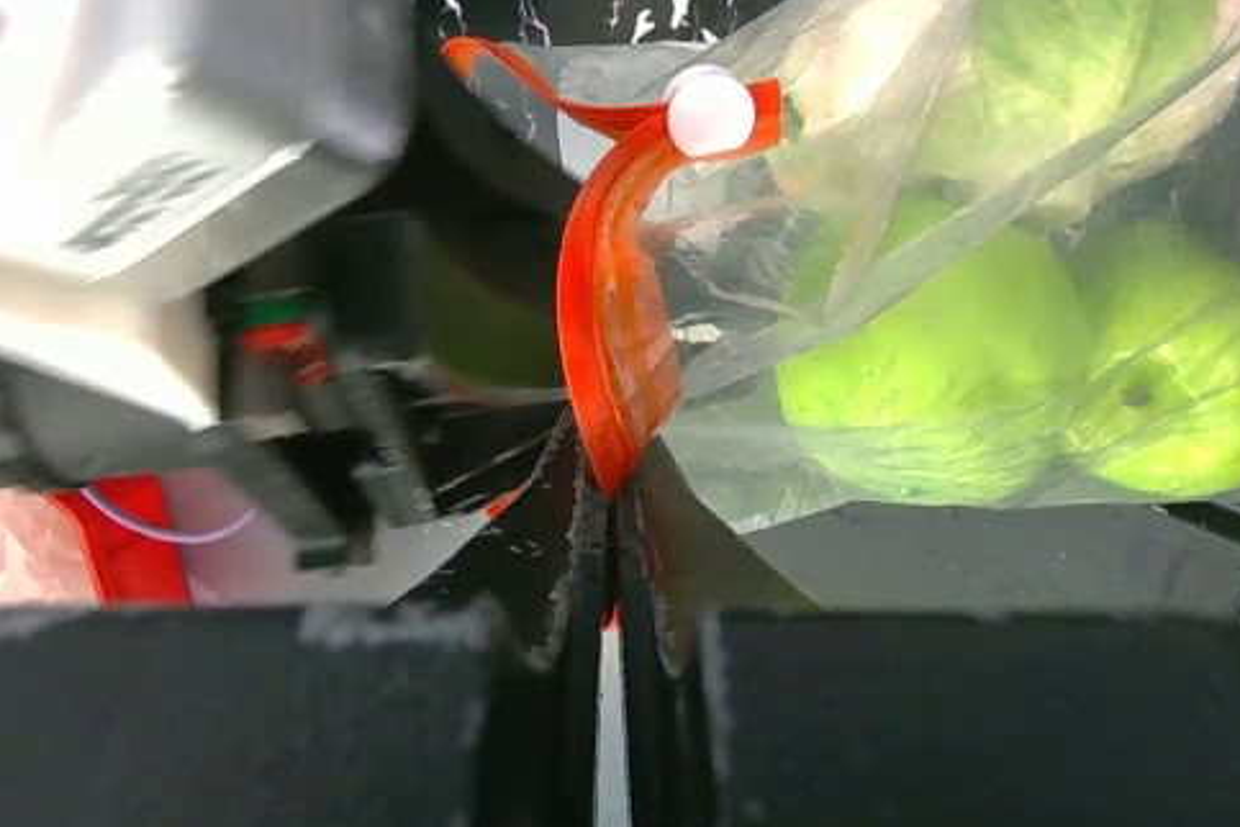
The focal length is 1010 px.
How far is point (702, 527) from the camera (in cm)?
9.6
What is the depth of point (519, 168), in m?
0.18
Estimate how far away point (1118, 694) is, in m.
0.03
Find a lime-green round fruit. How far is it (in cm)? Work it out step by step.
Location: (1210, 383)
Opposite edges: (1196, 495), (1207, 249)
Size in the image = sqrt((1207 - 1196)^2 + (495 - 249)^2) = 246 px
Real size: about 6.9 cm
Depth = focal length * real size / size in the image = 1010 * 6.9 / 246 = 28.3 cm
